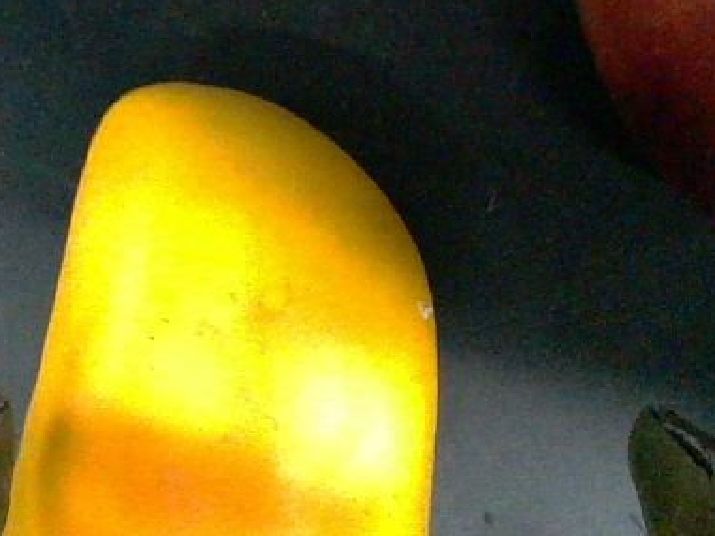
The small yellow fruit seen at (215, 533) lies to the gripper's left.
